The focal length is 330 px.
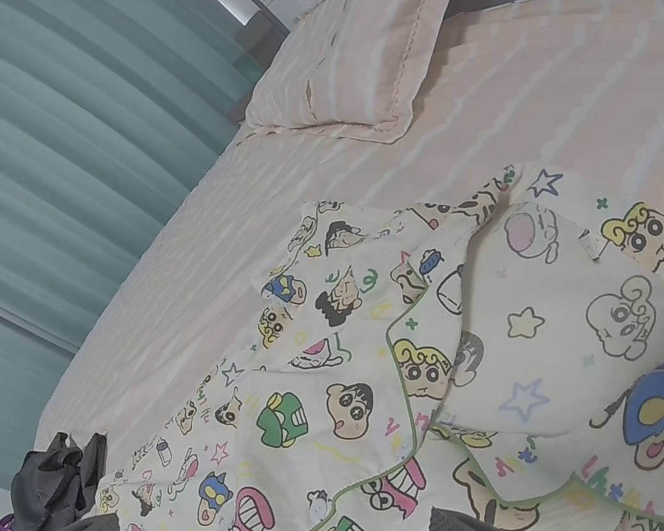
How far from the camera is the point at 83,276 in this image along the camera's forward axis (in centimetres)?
131.8

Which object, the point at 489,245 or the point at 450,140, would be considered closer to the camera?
the point at 489,245

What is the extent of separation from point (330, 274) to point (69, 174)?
144.6 cm

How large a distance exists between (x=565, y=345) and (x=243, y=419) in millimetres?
253

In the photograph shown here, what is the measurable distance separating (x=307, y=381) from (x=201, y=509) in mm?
164

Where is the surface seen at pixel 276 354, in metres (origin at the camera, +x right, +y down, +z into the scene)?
(-0.052, 0.085, 0.309)

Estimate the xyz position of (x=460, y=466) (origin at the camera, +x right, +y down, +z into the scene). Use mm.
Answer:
(75, 104, 157)

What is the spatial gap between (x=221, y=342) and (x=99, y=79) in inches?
55.00

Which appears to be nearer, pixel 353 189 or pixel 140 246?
pixel 353 189

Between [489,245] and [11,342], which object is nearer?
[489,245]

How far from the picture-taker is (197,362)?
404 millimetres

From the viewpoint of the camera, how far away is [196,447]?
29.4cm

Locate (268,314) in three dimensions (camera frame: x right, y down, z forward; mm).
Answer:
(-68, 52, 350)

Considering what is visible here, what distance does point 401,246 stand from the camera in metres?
0.282

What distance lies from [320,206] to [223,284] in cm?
19.5

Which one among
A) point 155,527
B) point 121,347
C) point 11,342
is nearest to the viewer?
point 155,527

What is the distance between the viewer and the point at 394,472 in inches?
7.01

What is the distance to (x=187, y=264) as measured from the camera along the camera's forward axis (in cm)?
67.1

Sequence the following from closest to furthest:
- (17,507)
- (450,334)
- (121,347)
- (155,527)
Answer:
(450,334), (155,527), (17,507), (121,347)

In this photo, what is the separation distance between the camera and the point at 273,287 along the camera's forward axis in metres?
0.368

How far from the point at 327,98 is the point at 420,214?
0.337 meters

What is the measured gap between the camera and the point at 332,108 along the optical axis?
53.5 centimetres

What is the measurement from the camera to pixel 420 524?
0.148 m
